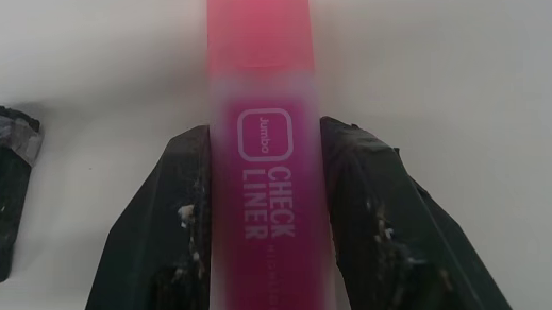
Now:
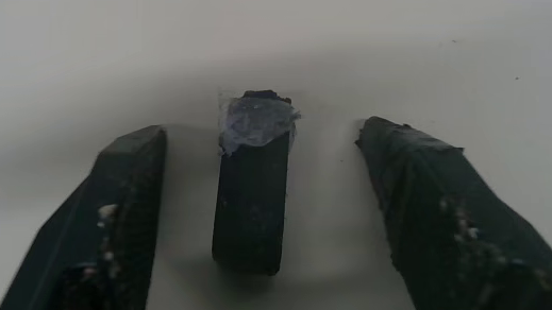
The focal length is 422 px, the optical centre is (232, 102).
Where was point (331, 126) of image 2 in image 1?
[79, 135]
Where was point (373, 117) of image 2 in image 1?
moved
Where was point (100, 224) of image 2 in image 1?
on the gripper
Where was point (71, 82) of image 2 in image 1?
out of view
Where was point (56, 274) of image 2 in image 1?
on the gripper
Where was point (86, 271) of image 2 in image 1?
on the gripper
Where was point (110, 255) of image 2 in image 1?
on the gripper
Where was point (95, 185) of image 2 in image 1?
on the gripper
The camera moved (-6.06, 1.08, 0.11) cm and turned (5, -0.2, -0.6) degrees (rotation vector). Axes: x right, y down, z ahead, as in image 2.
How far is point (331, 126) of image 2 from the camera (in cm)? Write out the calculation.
Match in image 1: (79, 135)
Lens distortion: small
With the camera's turn undone = (79, 135) rotated by (-5, 0.2, 0.6) degrees = (79, 171)
Shift in x = 79 − 331 = -252 px
Pixels from centre = 79 − 232 = -153 px
Depth = (focal length × move right − pixels from centre × move ahead) / shift = (422 × (-6.06) − (-153) × 0.11) / (-252) = (-2557.32 − (-16.83)) / (-252) = -2540.49 / (-252) = 10.1 cm
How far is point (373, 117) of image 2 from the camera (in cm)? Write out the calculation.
Match in image 1: it moved, so can't triangulate
Depth ≈ 9.9 cm
